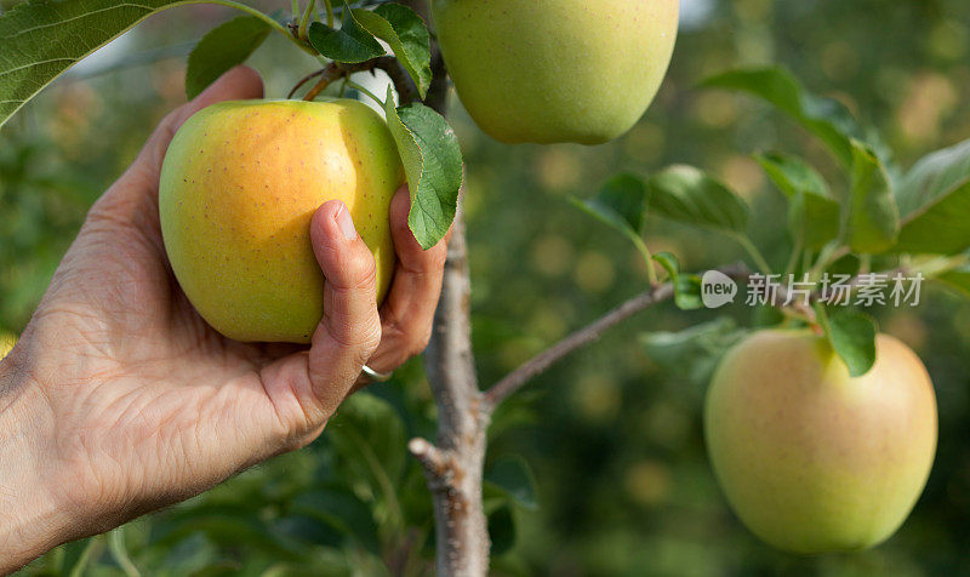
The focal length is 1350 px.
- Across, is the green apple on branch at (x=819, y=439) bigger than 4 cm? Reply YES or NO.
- YES
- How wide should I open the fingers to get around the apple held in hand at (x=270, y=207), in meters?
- 0.075 m
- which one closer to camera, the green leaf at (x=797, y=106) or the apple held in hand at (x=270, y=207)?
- the apple held in hand
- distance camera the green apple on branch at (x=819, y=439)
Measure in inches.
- 19.8 in
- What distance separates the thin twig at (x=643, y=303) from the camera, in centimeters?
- 47.1 cm
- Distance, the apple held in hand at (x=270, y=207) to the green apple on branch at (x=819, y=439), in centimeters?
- 23.5 cm
